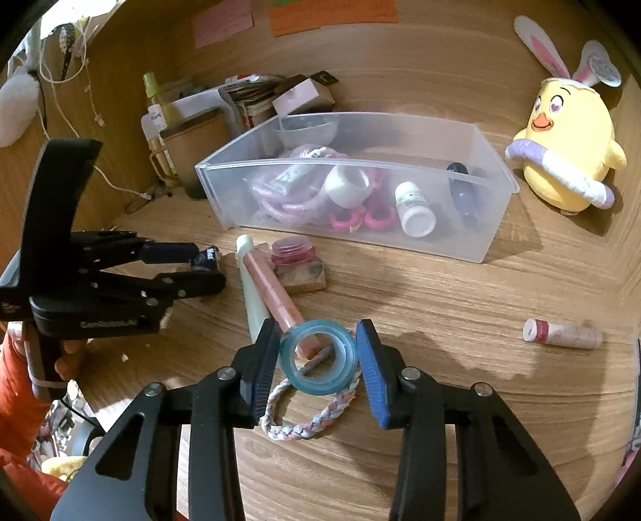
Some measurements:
Is there a pink tube in view? Reply YES or NO.
YES
For the surface at (226, 221) and the surface at (335, 184), whose distance to the camera is larger?
The surface at (226, 221)
Do you think the surface at (244, 225) or the pale green tube is closer to the camera?
The pale green tube
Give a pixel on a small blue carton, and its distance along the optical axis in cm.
There isn't a small blue carton in this view.
Between the surface at (141, 99) and the pink jar at (293, 251), what's the distance? Measure in cm.
49.2 cm
